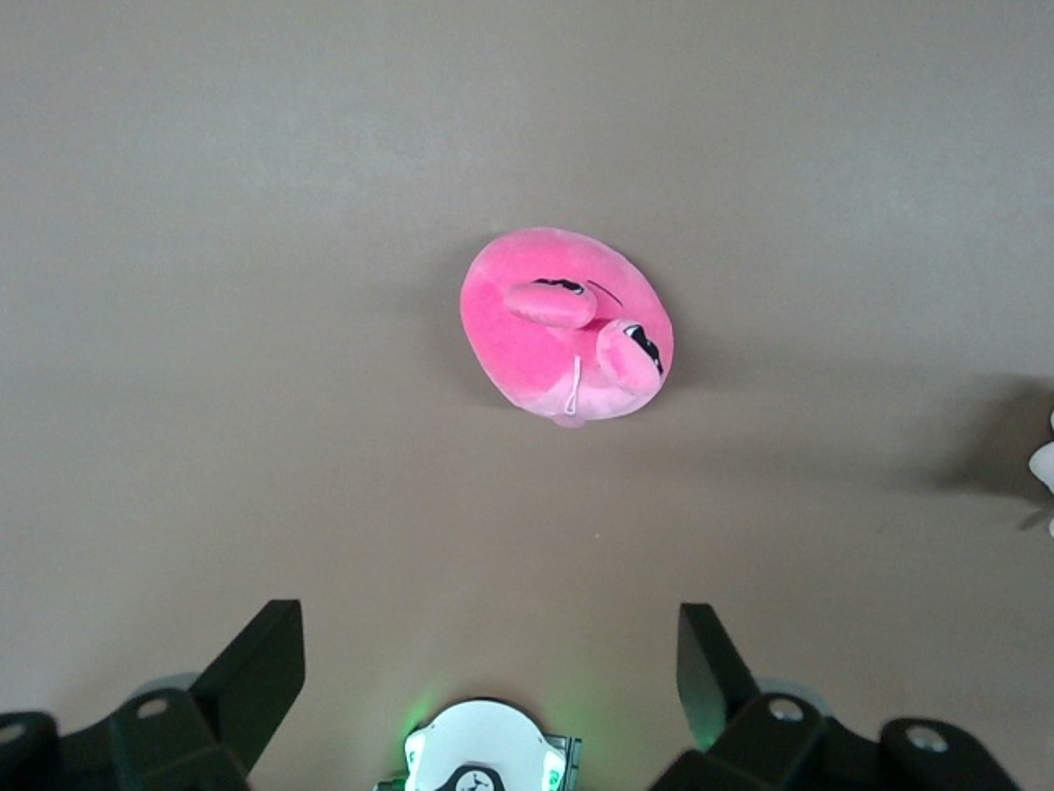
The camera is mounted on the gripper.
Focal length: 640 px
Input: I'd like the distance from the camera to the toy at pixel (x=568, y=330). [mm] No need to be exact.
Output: 454 millimeters
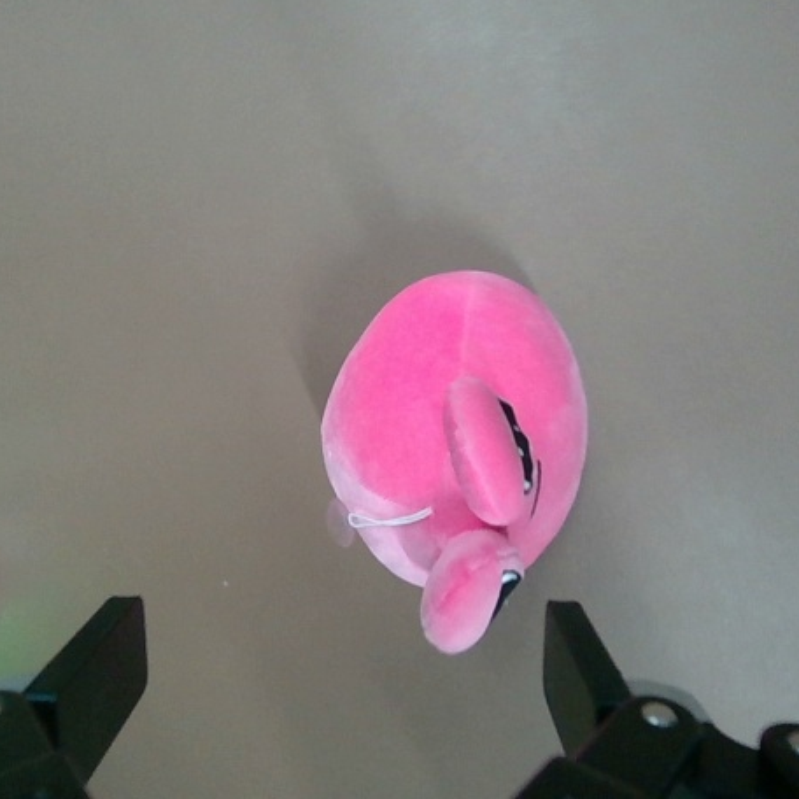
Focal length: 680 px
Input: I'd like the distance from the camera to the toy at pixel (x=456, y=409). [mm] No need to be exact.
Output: 274 millimeters
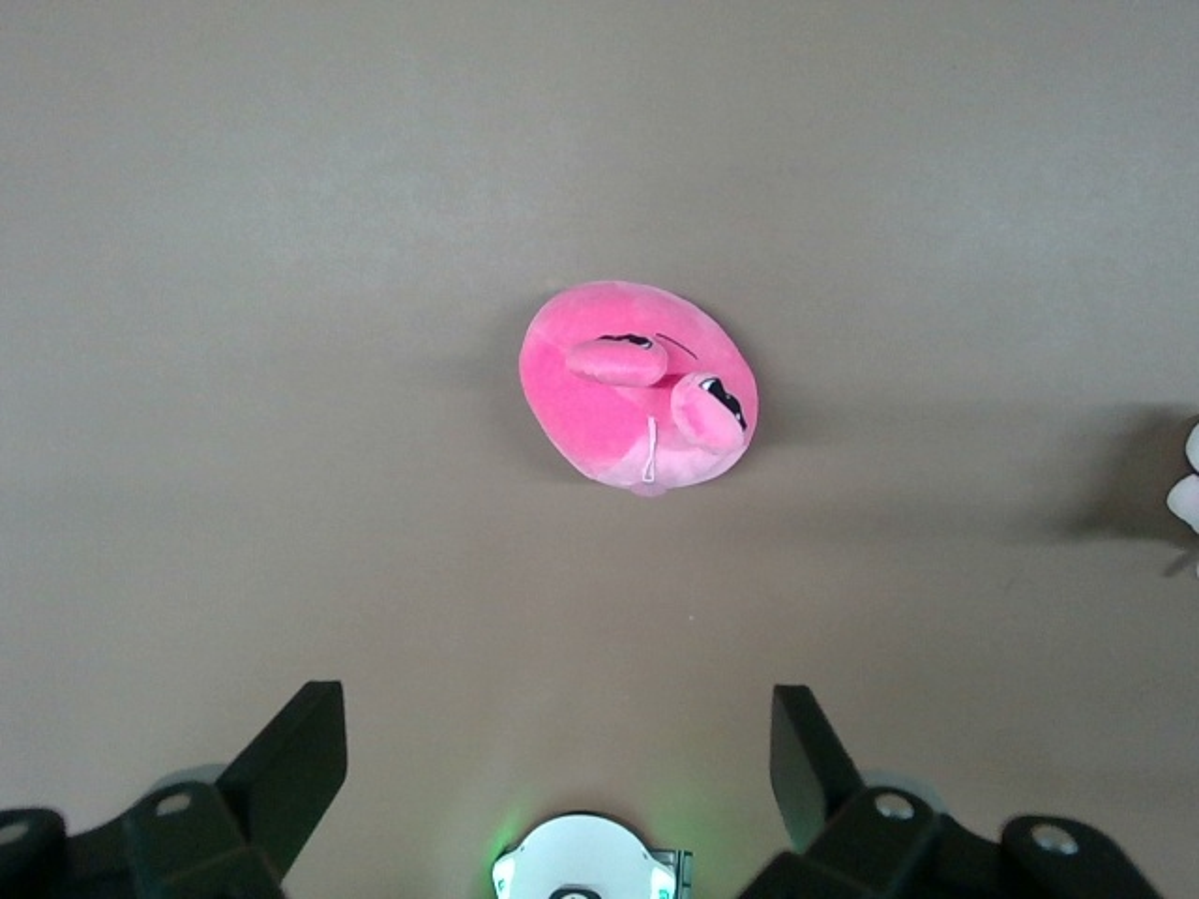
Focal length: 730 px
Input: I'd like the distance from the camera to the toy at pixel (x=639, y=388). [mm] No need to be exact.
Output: 473 millimeters
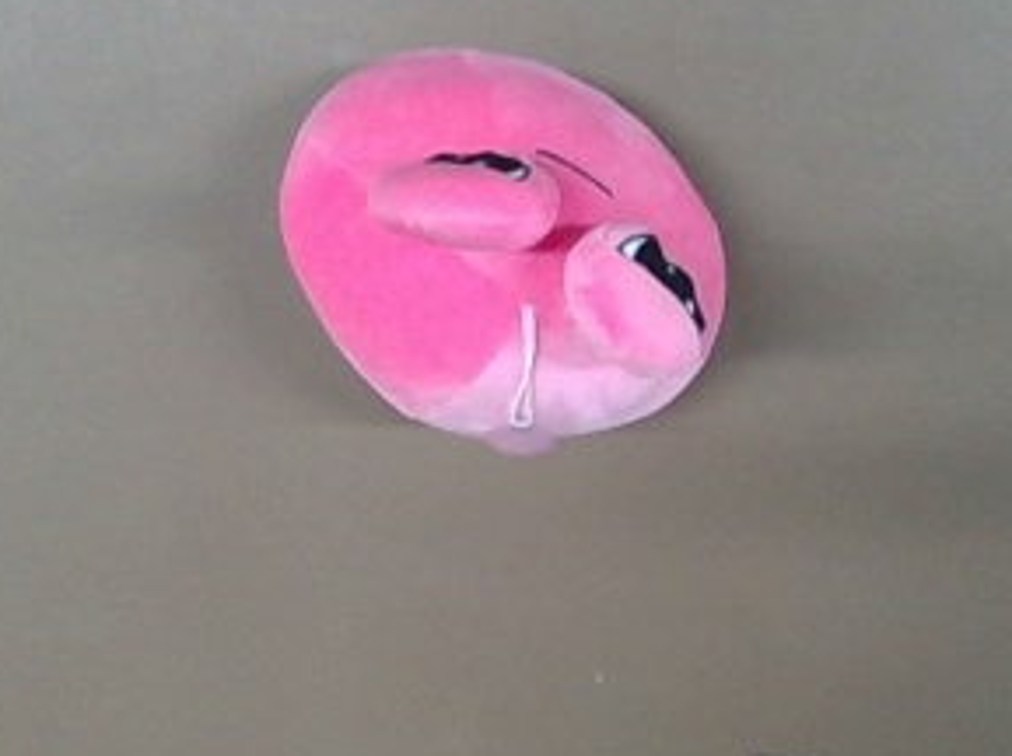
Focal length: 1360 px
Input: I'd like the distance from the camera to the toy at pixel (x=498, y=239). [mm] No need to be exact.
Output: 446 millimeters
